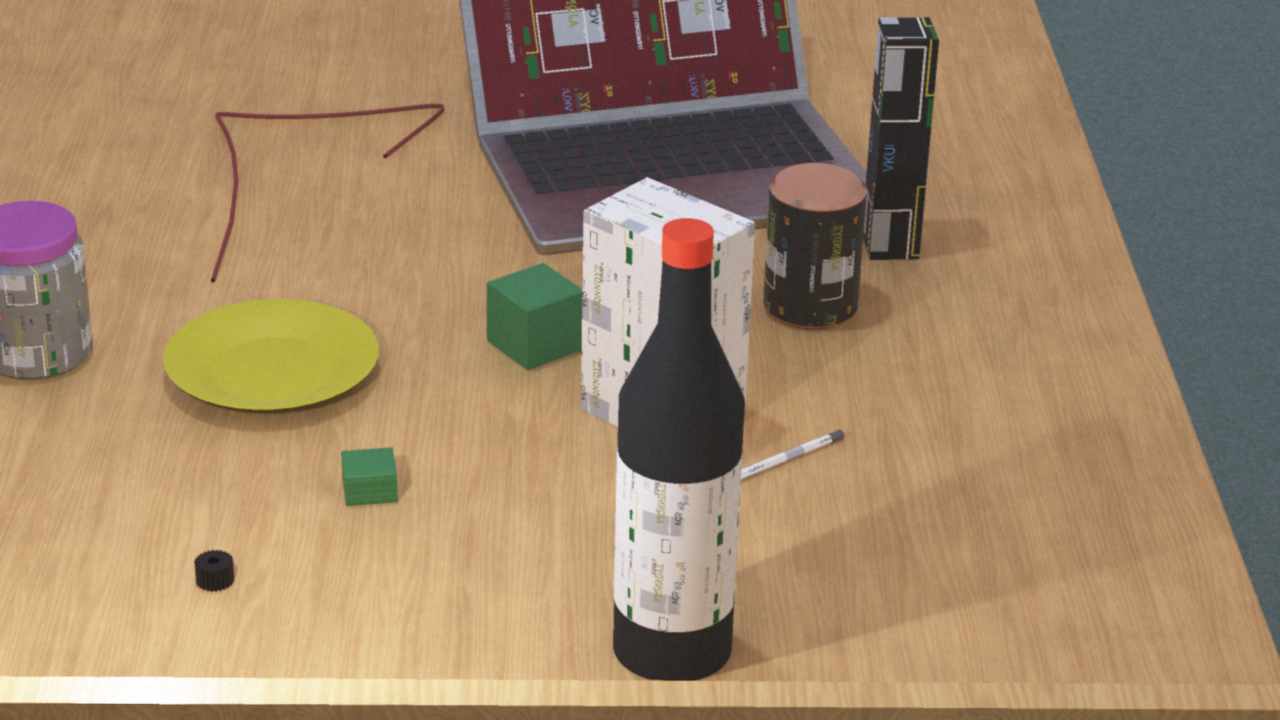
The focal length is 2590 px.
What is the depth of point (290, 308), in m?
1.97
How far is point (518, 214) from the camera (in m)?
2.13
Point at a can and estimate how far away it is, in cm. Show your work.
Location: (814, 245)
Opposite edges: (809, 329), (819, 163)
Size in pixels = √((819 − 809)² + (329 − 163)²) = 166 px
Real size ≈ 12.7 cm
Depth = focal length × real size ÷ size in pixels = 2590 × 12.7 ÷ 166 = 198.2 cm
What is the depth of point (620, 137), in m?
2.24
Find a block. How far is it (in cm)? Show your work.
Location: (534, 315)
Opposite edges: (534, 266), (534, 367)
Size in pixels = 367 − 266 = 101 px
Real size ≈ 7.8 cm
Depth = focal length × real size ÷ size in pixels = 2590 × 7.8 ÷ 101 = 200.0 cm
